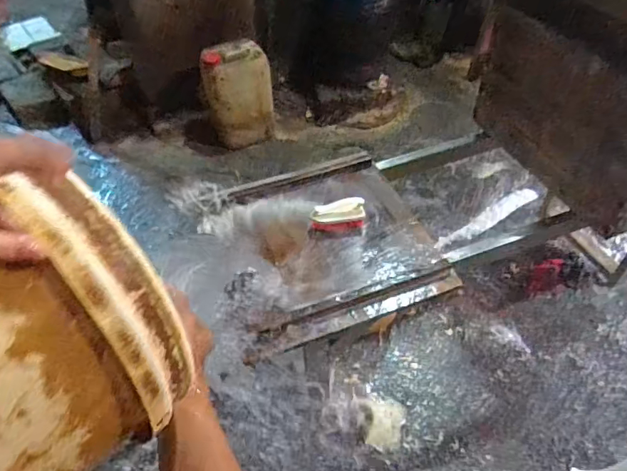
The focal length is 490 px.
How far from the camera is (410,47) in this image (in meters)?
2.65

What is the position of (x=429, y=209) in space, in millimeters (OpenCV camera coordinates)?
(499, -110, 2111)

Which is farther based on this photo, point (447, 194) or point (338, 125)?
point (338, 125)

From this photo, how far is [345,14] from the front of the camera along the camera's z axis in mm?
2366

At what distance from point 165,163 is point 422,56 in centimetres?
147.4

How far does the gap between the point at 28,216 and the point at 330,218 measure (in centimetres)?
89.5

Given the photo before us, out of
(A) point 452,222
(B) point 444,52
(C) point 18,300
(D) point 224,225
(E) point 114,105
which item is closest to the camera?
(C) point 18,300

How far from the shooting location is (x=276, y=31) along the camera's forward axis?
8.129ft

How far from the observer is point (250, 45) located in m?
2.10

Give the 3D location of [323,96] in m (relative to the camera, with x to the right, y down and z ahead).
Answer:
(0.045, -0.661, 2.367)

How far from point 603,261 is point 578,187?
67.7 cm

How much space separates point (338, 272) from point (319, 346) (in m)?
0.22

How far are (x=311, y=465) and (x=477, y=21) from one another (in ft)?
7.25

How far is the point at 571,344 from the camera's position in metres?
1.57

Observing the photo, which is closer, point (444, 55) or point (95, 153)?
point (95, 153)

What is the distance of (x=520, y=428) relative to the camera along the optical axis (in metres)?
1.43

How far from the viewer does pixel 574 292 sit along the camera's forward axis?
167.1cm

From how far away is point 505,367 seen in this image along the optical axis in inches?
60.83

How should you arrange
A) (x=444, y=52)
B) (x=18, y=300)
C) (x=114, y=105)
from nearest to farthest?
(x=18, y=300)
(x=114, y=105)
(x=444, y=52)

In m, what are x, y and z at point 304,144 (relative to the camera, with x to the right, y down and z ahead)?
(-0.042, -0.419, 2.284)

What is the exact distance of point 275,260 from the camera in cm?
114.1

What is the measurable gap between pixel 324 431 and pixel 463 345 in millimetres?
538
